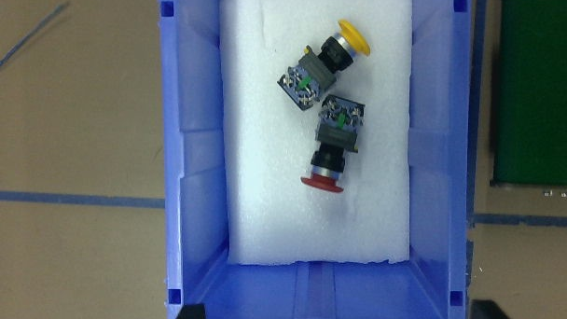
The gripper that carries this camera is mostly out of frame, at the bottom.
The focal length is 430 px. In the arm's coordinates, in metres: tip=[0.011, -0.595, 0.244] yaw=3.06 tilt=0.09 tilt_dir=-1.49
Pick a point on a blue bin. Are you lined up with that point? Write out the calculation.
Blue bin: at (408, 300)
Going straight down, the gripper lands at: (321, 215)
Gap right in the image ≈ 0.063 m
Gap up in the image ≈ -0.054 m
Image right, in the arm's axes = (cos(yaw), sin(yaw)) = (cos(3.06), sin(3.06)) = (-0.997, 0.082)
Image up, in the arm's axes = (-sin(yaw), cos(yaw)) = (-0.082, -0.997)
Move = gap right × image right + gap up × image up = 0.063 × (-0.997, 0.082) + (-0.054) × (-0.082, -0.997) = (-0.058, 0.059) m
Target = tip + move = (0.011, -0.595) + (-0.058, 0.059) = (-0.047, -0.536) m
Length of the move = √((-0.058)² + 0.059²) = 0.083 m
Lined up (within 0.02 m)? 0.083 ≥ 0.02, so no
